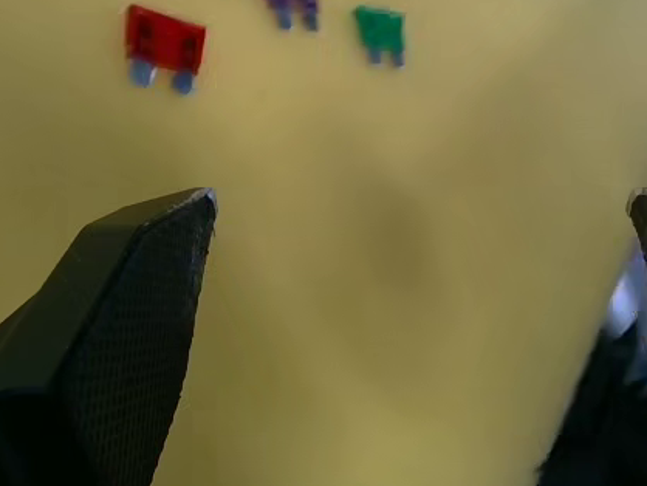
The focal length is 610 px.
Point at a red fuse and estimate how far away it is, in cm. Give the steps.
Location: (166, 41)
Edges: (125, 43), (201, 57)
Size in pixels = sqrt((201 - 125)**2 + (57 - 43)**2) = 77 px
Physical size ~ 1.8 cm
Depth = focal length * physical size / size in pixels = 610 * 1.8 / 77 = 14.3 cm
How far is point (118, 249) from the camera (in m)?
0.07
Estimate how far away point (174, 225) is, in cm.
8.4
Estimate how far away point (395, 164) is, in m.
0.19
